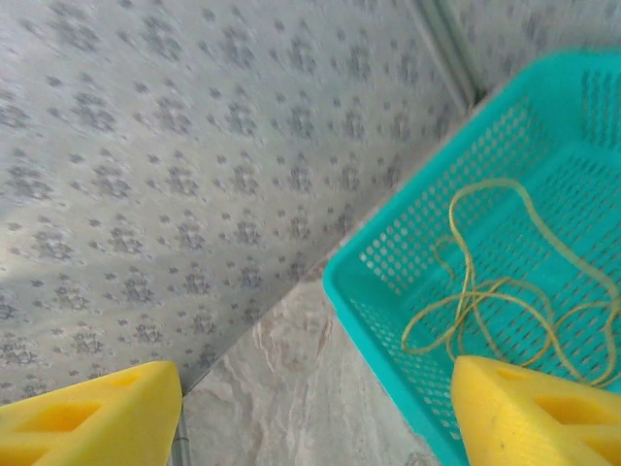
Centering the tool tip on the teal basket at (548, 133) calls for a sideways translation of 26.7 cm to the right.
Projected onto the approach axis, the distance from the fingertips to the teal basket comes to 36.1 cm.
